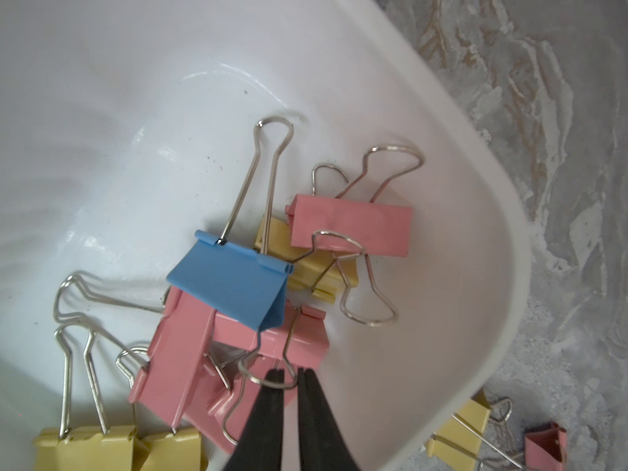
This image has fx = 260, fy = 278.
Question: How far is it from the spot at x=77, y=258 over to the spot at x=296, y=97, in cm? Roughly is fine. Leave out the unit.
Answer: 12

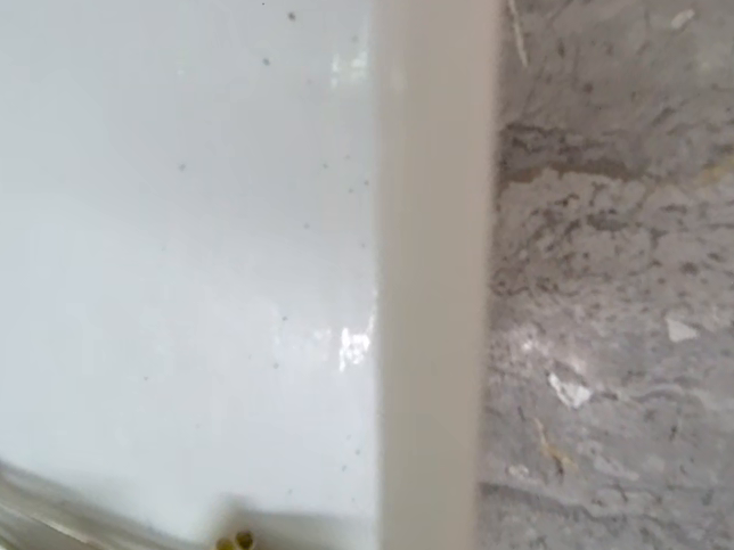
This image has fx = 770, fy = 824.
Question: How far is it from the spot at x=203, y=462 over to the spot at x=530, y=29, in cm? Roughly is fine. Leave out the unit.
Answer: 8

